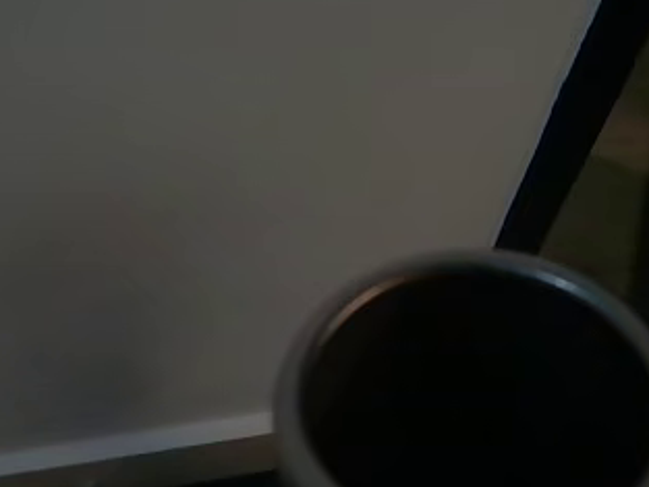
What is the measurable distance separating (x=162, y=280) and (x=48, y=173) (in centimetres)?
10.4

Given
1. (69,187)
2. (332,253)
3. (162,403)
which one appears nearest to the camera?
(69,187)

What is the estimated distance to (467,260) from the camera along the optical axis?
3.06 inches

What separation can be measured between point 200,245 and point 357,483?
360 mm

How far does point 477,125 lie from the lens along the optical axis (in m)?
0.407

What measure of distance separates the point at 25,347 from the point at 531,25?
0.332 metres

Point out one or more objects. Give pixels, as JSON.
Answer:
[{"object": "dark tube", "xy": [480, 469]}]

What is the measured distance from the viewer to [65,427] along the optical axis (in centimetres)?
58.4

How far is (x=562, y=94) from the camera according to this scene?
0.395 m

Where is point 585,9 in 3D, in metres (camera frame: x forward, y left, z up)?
(0.359, -0.114, 0.102)

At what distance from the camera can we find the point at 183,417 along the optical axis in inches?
23.77

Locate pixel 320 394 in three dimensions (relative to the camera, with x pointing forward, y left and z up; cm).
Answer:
(8.1, 0.0, -1.5)

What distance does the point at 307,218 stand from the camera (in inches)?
17.36

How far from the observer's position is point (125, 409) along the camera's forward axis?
1.896 ft

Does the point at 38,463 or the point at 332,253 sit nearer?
the point at 332,253

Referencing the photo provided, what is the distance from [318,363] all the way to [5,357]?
457 millimetres

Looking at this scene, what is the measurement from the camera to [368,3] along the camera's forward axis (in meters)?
0.334

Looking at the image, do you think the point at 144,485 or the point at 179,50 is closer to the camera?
the point at 179,50
